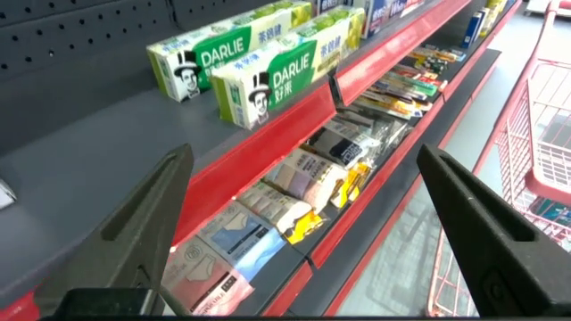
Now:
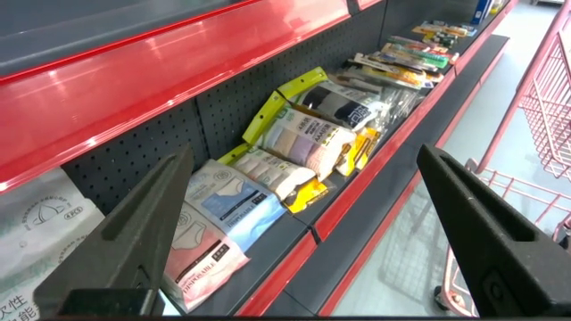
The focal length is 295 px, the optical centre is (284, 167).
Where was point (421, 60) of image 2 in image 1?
[412, 87]
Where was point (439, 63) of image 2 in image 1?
[428, 91]
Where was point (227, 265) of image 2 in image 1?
[234, 294]
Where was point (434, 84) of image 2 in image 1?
[423, 112]
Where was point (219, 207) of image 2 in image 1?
[227, 241]
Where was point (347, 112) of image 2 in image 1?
[340, 150]
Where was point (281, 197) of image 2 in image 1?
[281, 230]
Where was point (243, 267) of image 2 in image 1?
[248, 296]
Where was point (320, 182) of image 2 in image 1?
[316, 214]
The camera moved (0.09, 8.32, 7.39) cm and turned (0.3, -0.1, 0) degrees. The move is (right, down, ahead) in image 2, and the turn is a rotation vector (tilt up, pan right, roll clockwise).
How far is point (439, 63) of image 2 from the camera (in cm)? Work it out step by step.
Same point in image 1: (428, 91)
Lens distortion: small
With the camera's turn undone = (428, 91) rotated by (-0.3, 0.1, 0) degrees = (428, 93)
Disparity in y = 93 - 63 = 30 px
Pixels from centre = 93 - 167 = -74 px
Depth = (focal length · move down - pixels from centre · move ahead) / disparity = (295 · 8.32 - (-74) · 7.39) / 30 = (2454.4 - (-546.86)) / 30 = 3001.26 / 30 = 100.0 cm
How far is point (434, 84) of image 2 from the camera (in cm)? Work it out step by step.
Same point in image 1: (423, 112)
Lens distortion: small
With the camera's turn undone = (423, 112) rotated by (-0.3, 0.1, 0) degrees = (423, 114)
Disparity in y = 114 - 84 = 30 px
Pixels from centre = 114 - 167 = -53 px
Depth = (focal length · move down - pixels from centre · move ahead) / disparity = (295 · 8.32 - (-53) · 7.39) / 30 = (2454.4 - (-391.67)) / 30 = 2846.07 / 30 = 94.9 cm
